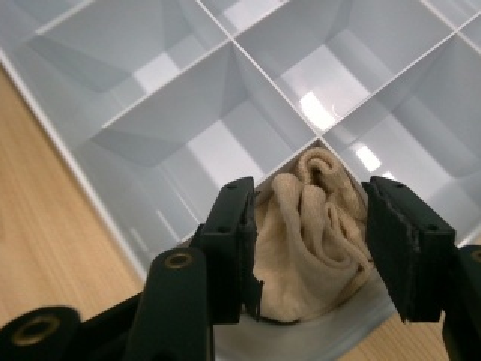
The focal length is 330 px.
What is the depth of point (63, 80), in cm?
16.5
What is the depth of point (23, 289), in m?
0.181
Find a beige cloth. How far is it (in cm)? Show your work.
Location: (313, 265)
Endpoints: (302, 155), (317, 317)
Apparent size = sqrt((317 - 302)**2 + (317 - 155)**2) = 163 px
Physical size ~ 6.5 cm
Depth = focal length * physical size / apparent size = 330 * 6.5 / 163 = 13.2 cm
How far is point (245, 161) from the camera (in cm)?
18.9
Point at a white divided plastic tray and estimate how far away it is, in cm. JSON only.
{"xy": [184, 92], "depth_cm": 15.4}
